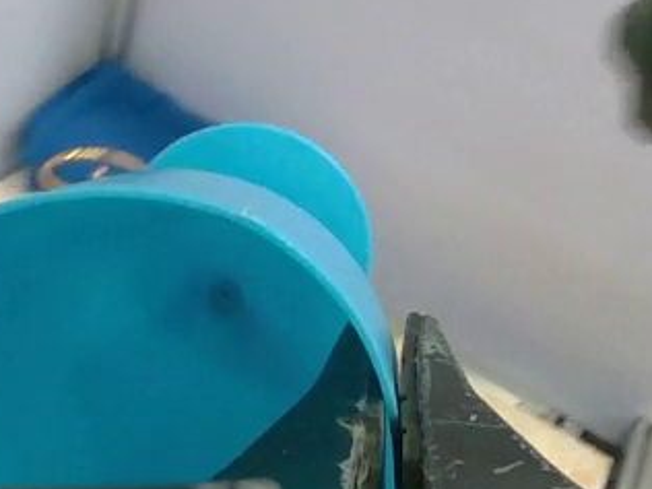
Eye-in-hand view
### Could you figure out which of the spot at (640, 421) and the spot at (304, 166) is farther away? Reply in plain English.
Seen from the camera, of the spot at (640, 421) and the spot at (304, 166) the further one is the spot at (640, 421).

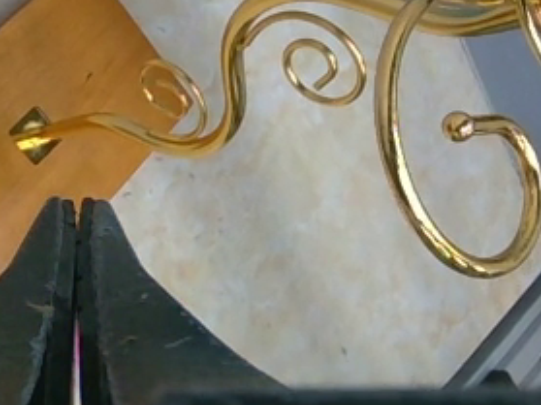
### Could you figure out which of the spot at (183, 26) and the spot at (365, 312) is farther away? Reply in plain English.
Seen from the camera, of the spot at (183, 26) and the spot at (365, 312) the further one is the spot at (365, 312).

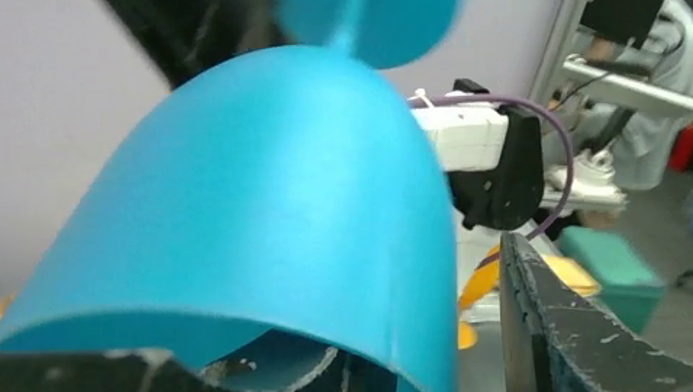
### Could you figure out which of the spot at (123, 42) and the spot at (602, 10) is farther away? Reply in plain English.
Seen from the camera, of the spot at (123, 42) and the spot at (602, 10) the further one is the spot at (602, 10).

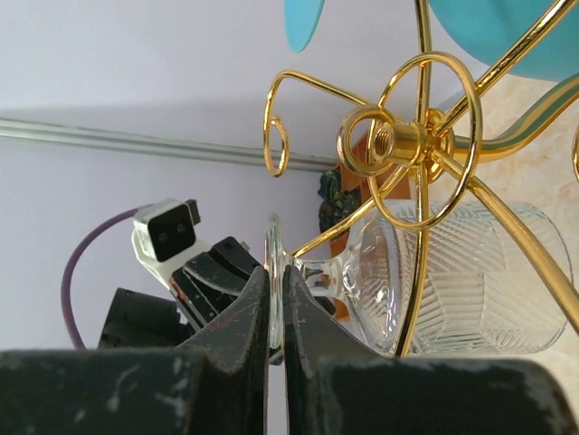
### Could you figure out which of the spot at (169, 194) and the spot at (248, 270) is farther away? Reply in plain English.
Seen from the camera, of the spot at (169, 194) and the spot at (248, 270) the further one is the spot at (169, 194).

